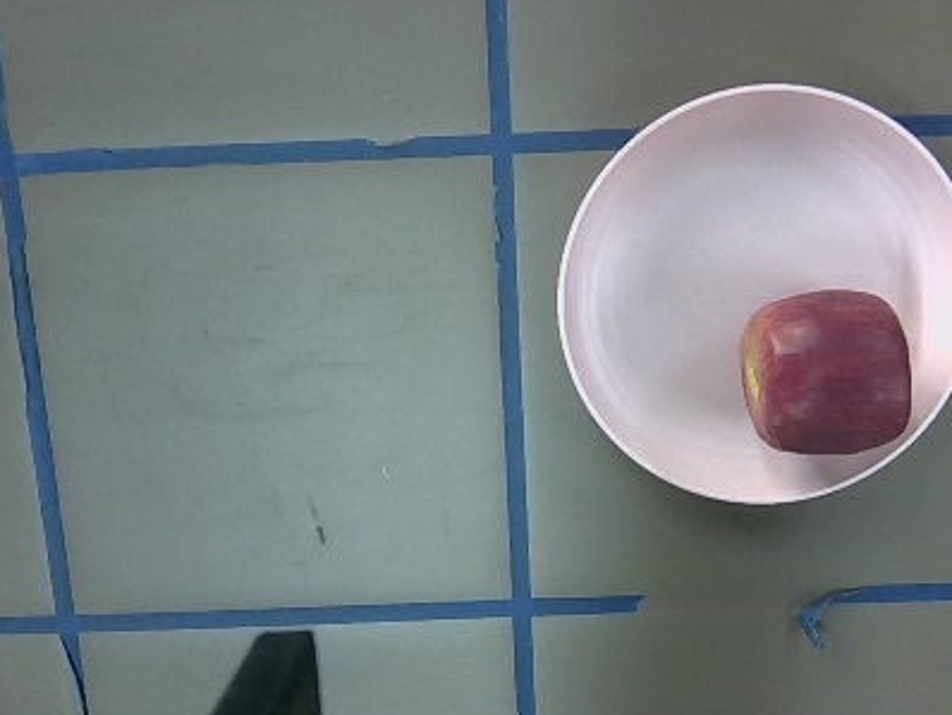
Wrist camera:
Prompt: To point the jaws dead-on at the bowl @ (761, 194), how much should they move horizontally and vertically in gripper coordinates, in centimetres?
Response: Right 7.0 centimetres and up 4.9 centimetres

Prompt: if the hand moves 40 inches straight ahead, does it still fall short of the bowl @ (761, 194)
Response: No

